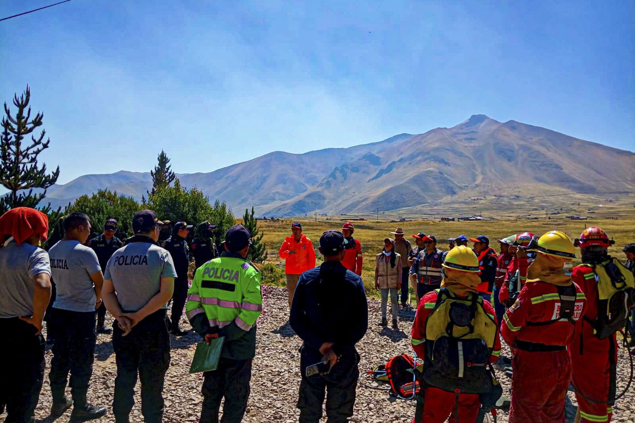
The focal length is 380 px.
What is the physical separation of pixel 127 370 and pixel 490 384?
3.52 m

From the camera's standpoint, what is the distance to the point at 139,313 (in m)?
3.86

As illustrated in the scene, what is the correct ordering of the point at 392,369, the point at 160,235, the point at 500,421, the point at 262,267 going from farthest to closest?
the point at 262,267 → the point at 160,235 → the point at 500,421 → the point at 392,369

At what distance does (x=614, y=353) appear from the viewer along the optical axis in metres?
4.28

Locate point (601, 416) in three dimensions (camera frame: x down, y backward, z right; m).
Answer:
(2.24, -4.14, 3.10)

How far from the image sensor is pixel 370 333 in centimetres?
861

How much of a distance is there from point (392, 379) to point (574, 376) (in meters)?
2.24

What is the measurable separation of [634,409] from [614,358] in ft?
6.74

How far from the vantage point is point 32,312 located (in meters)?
3.61

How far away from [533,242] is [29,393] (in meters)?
5.26

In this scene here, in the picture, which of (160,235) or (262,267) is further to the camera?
(262,267)

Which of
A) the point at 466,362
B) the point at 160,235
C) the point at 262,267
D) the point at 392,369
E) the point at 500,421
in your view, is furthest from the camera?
the point at 262,267

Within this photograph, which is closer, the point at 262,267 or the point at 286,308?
the point at 286,308

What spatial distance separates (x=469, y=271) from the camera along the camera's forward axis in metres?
3.36

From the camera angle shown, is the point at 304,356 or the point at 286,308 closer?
the point at 304,356

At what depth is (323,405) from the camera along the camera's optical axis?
573 centimetres

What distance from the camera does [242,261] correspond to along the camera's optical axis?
3.90 meters

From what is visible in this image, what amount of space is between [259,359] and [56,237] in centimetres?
502

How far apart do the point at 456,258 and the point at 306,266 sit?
243 inches

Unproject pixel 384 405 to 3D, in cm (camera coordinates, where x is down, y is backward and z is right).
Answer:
(266, -521, 92)

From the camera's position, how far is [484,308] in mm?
3379

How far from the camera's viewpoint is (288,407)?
203 inches

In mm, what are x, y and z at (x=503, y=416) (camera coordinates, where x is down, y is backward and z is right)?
(2741, -5086, 2498)
